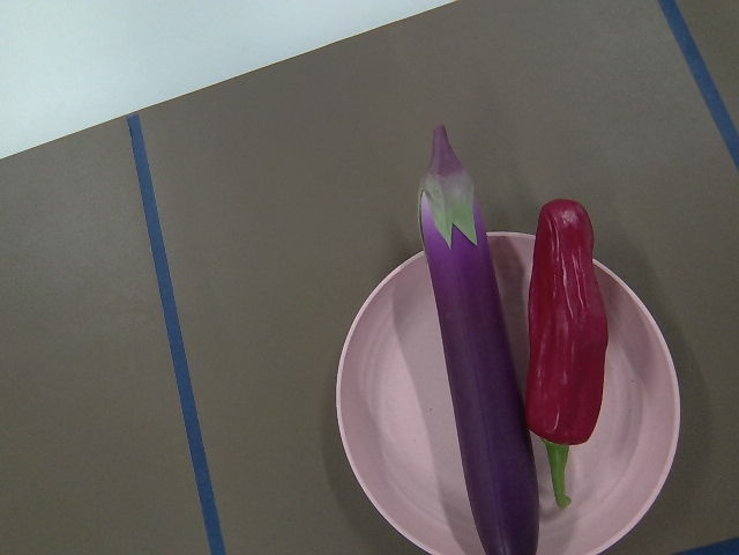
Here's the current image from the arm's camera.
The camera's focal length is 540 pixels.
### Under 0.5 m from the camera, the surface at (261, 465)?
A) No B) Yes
B

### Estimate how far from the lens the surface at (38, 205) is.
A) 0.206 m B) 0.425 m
B

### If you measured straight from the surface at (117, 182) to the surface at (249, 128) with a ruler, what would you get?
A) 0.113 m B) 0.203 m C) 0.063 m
A

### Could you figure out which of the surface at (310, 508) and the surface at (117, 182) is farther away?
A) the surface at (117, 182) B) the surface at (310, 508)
A

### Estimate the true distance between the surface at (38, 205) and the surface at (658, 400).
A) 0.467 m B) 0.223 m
A

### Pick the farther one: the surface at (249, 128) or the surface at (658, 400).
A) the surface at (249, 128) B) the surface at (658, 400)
A

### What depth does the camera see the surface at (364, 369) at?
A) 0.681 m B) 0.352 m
B

